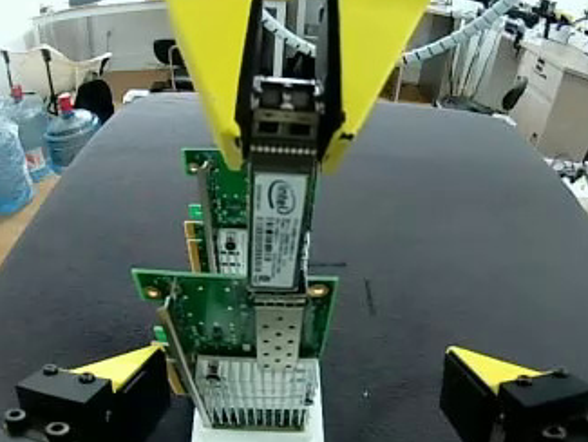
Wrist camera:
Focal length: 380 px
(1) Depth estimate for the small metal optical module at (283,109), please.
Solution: Roughly 9 centimeters.
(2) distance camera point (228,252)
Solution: I'd estimate 20 centimeters.
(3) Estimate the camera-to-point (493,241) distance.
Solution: It's roughly 36 centimeters from the lens.
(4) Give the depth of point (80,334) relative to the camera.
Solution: About 25 centimeters from the camera.
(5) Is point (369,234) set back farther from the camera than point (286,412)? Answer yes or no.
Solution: Yes
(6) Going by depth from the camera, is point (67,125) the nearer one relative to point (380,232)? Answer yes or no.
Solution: No
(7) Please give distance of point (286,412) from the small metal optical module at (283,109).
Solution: Around 15 centimeters, point to point.
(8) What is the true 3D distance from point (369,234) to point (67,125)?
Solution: ~144 centimeters
